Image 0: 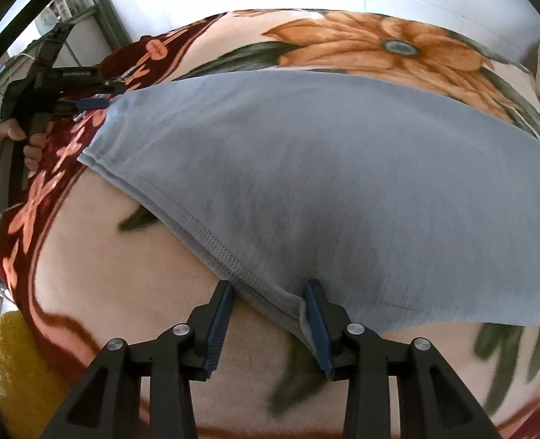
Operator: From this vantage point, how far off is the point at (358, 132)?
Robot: 14.4cm.
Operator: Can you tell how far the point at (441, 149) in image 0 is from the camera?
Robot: 12.6cm.
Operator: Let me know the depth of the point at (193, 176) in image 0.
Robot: 15.5cm.
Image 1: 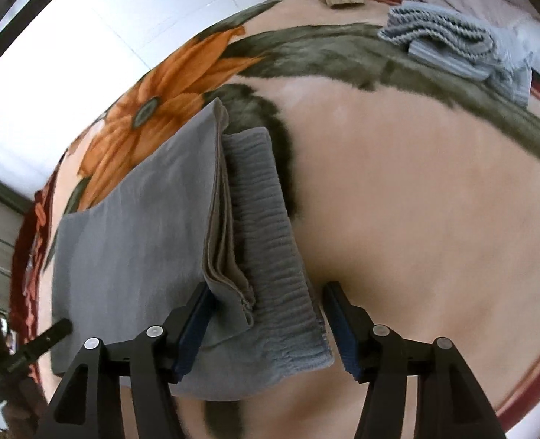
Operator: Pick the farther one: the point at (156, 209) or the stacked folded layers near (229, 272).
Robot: The point at (156, 209).
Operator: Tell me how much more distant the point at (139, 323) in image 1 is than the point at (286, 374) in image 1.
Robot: 3.3cm.
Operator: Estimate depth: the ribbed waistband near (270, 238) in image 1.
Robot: 11.2cm.
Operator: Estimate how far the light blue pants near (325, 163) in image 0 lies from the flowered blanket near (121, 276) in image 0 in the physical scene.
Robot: 16.0cm.
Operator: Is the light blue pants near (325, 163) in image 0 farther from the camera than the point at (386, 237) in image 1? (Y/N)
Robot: Y.
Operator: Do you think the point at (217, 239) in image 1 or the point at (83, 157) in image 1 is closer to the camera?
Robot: The point at (217, 239) in image 1.
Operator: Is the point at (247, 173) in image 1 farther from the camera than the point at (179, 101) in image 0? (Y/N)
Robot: N.
